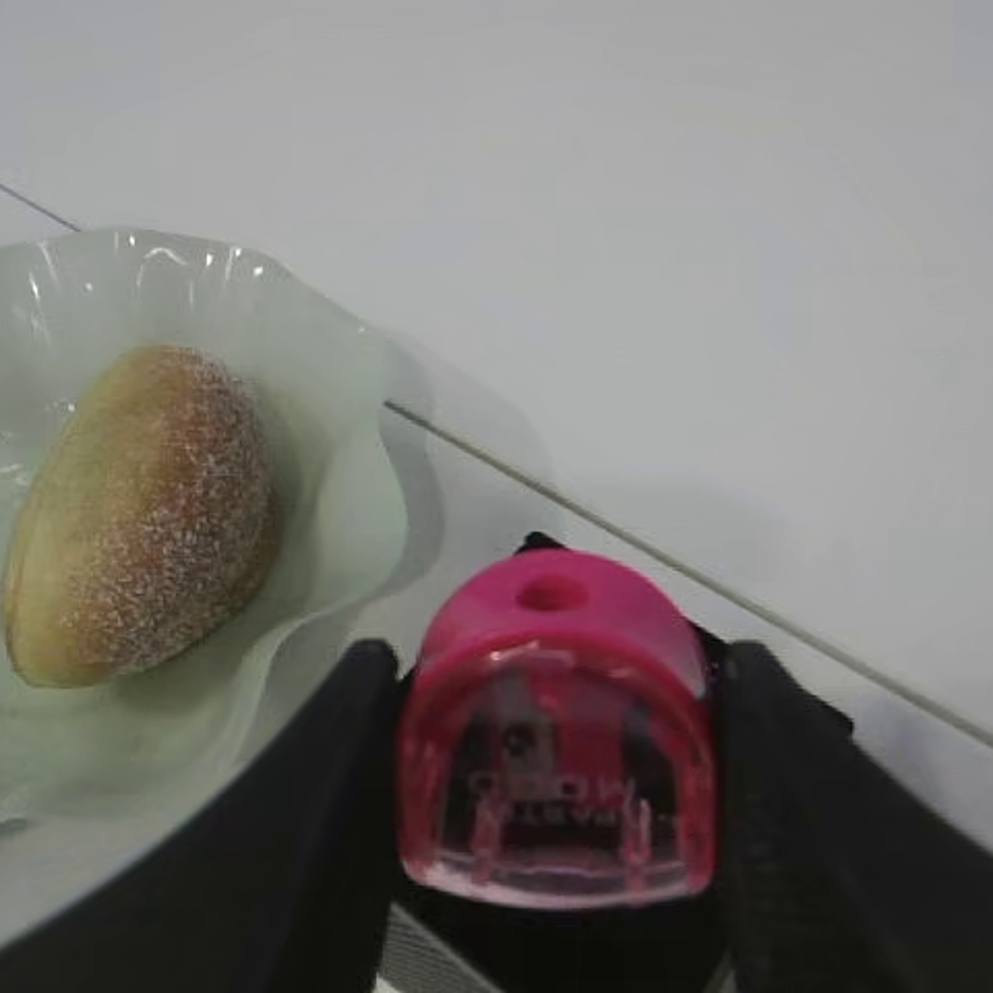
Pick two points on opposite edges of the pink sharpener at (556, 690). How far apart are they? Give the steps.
Actual span ≈ 4.1 cm
Opposite edges: (556, 551), (556, 907)
Span in pixels = 907 - 551 = 356 px
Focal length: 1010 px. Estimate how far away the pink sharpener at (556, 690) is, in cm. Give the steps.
Distance from the camera = focal length × actual span / span in pixels = 1010 × 4.1 / 356 = 11.6 cm
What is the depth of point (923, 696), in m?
0.298
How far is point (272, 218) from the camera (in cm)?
45.1
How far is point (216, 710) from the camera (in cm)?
28.8
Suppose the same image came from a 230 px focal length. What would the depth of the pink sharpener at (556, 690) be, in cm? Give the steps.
Distance from the camera = focal length × actual span / span in pixels = 230 × 4.1 / 356 = 2.6 cm
